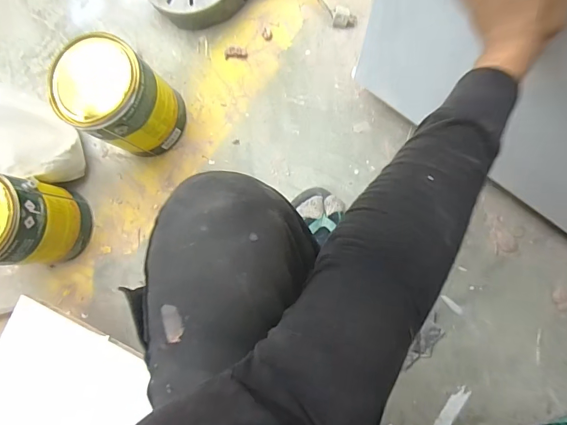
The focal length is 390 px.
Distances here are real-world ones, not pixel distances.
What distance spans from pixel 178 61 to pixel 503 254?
0.731m

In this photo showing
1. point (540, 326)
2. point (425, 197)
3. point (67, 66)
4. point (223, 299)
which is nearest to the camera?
point (223, 299)

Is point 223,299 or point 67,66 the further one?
point 67,66

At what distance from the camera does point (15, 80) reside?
0.846m

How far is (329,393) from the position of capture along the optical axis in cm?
21.7

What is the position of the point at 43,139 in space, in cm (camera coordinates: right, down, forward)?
(-45.8, -14.0, 71.9)

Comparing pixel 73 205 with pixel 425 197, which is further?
pixel 73 205

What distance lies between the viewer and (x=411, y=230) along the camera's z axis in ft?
1.058

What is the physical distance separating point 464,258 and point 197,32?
0.688 m

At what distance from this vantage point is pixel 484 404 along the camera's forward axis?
2.252 ft

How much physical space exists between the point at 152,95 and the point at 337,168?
14.15 inches

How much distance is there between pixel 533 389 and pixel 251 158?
640 mm

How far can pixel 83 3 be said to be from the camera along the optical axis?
82.7 cm

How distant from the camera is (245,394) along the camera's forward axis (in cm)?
19.7

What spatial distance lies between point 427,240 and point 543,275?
0.487 meters

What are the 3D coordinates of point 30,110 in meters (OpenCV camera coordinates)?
(-0.461, -0.186, 0.682)

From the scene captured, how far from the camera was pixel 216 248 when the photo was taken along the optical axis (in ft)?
0.877

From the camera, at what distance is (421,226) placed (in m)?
0.328

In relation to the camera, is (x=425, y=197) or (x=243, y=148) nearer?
(x=425, y=197)

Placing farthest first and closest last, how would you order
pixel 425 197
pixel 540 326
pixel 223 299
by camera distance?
pixel 540 326, pixel 425 197, pixel 223 299

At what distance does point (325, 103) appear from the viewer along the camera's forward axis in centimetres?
76.0

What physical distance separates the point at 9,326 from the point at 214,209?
553 mm

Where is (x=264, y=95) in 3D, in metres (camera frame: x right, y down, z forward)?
(-0.039, -0.237, 0.777)
